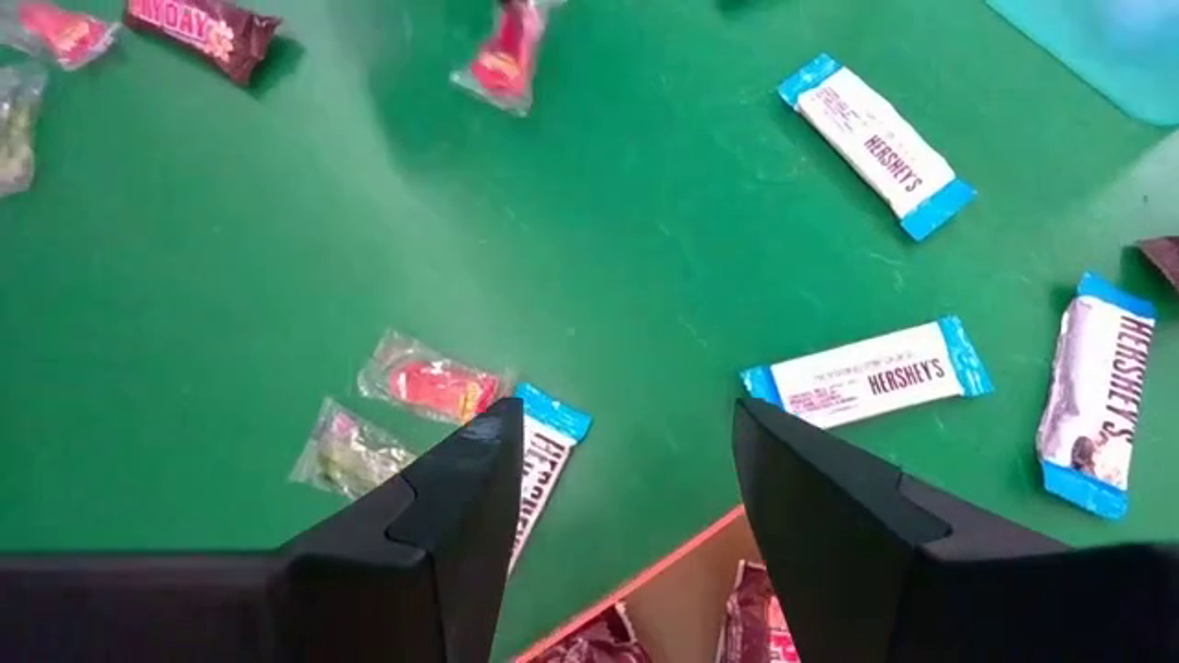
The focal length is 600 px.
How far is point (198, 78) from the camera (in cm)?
32.0
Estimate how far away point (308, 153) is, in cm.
30.2
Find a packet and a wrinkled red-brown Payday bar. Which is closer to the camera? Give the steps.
Packet: at (1108, 325), depth ≈ 23.9 cm
Wrinkled red-brown Payday bar: at (247, 34), depth ≈ 30.4 cm
Comparison: 23.9 < 30.4
Closer: packet
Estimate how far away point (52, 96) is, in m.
0.324
